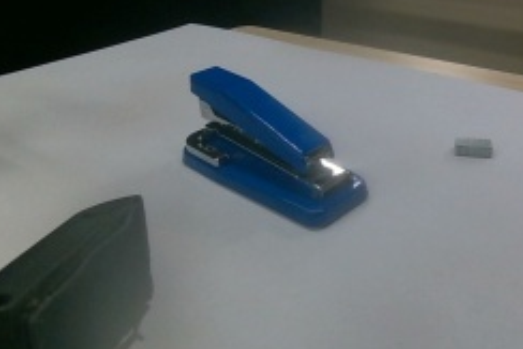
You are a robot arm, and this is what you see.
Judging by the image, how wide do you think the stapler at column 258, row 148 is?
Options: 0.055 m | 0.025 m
0.055 m
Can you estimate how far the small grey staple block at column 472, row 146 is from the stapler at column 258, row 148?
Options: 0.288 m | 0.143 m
0.143 m
